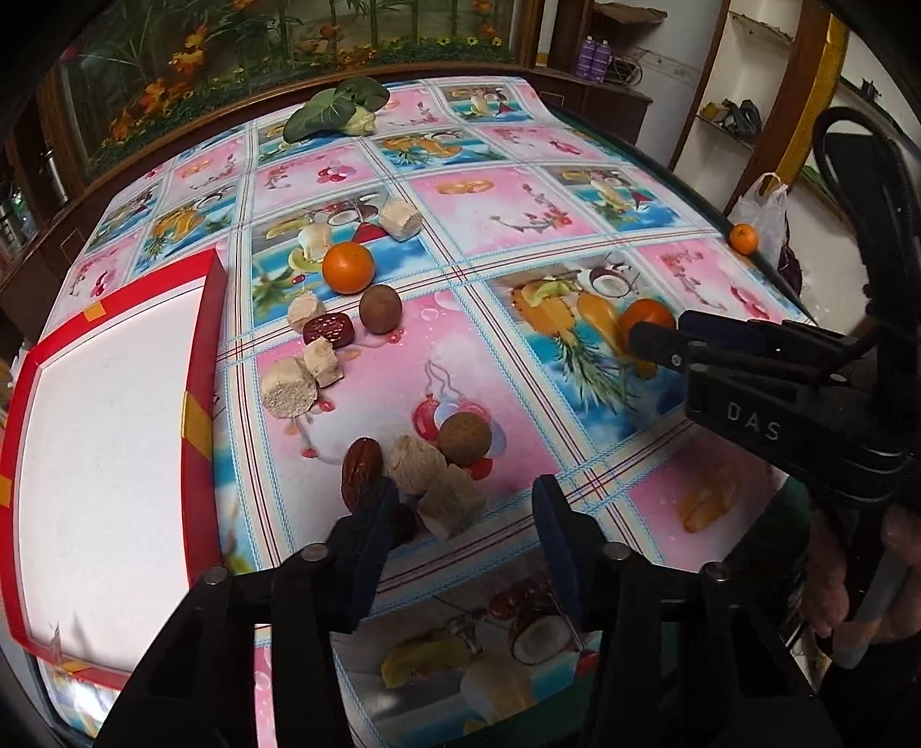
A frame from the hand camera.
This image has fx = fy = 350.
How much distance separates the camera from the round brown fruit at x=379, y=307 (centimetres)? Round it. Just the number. 15
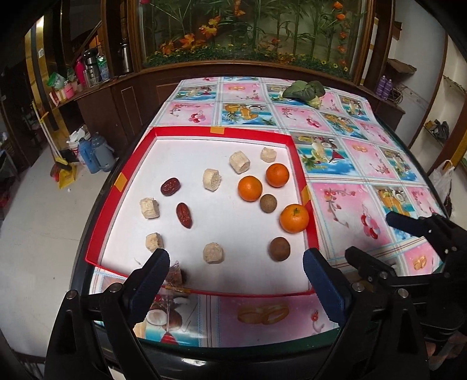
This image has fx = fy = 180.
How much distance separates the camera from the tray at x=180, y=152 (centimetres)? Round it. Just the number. 29
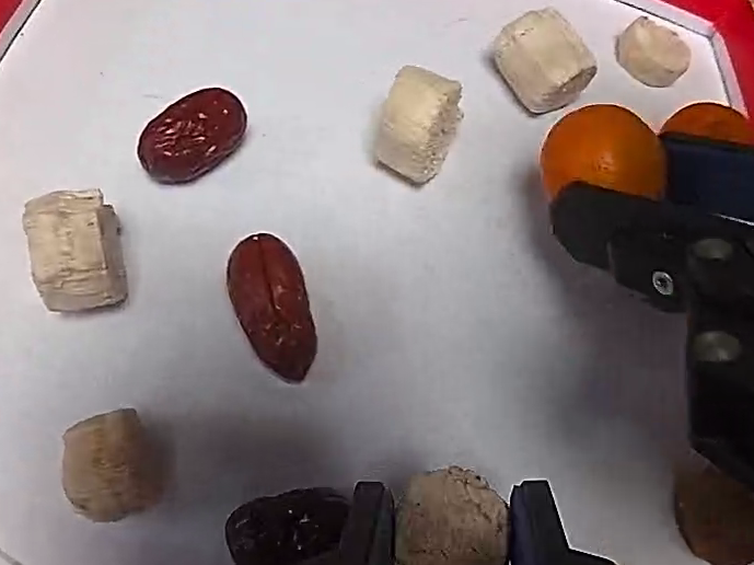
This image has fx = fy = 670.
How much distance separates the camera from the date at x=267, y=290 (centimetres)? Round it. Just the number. 14
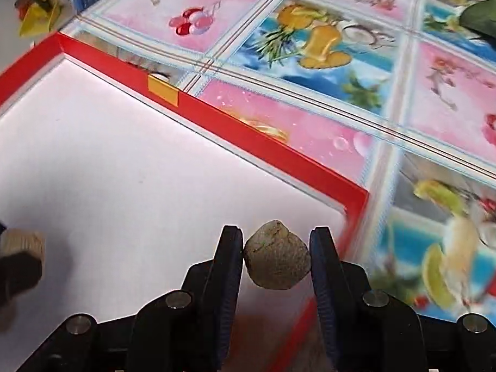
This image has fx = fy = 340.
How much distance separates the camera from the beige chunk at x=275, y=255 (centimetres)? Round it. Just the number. 11
